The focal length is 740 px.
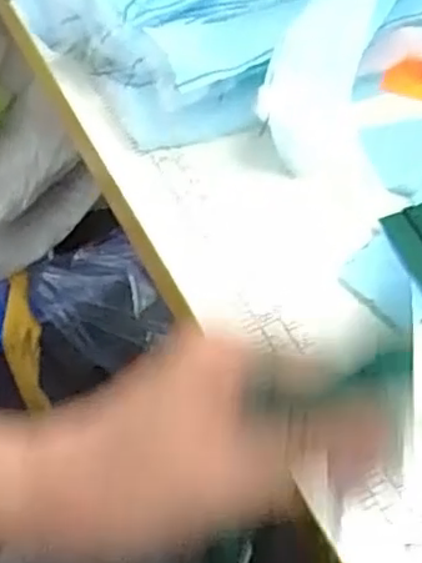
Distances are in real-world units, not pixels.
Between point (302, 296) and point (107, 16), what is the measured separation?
0.164 m

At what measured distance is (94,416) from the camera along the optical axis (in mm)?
232

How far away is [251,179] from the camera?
0.360 m

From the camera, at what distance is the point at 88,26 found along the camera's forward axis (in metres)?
0.375

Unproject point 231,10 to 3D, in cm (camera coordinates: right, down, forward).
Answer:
(1.1, -14.1, 39.4)

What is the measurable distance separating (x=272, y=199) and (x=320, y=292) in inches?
2.10

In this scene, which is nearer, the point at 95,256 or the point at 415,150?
the point at 415,150

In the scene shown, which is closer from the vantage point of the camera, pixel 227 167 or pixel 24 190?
pixel 227 167

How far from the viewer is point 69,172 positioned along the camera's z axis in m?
0.625

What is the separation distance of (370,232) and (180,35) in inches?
5.34

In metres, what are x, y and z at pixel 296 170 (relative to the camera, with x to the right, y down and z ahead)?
(0.042, -0.054, 0.359)

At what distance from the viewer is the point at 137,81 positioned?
375 millimetres

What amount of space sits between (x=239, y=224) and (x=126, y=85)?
0.303 feet

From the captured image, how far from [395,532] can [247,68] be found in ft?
0.755

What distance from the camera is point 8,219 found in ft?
1.983

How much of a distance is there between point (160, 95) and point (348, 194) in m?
0.101

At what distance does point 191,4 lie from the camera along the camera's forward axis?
0.384m

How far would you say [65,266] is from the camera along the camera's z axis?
0.640 meters

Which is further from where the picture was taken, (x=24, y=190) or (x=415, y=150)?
(x=24, y=190)

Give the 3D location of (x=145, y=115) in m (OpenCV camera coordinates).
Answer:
(-0.031, -0.080, 0.365)

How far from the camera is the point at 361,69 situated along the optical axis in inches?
15.19
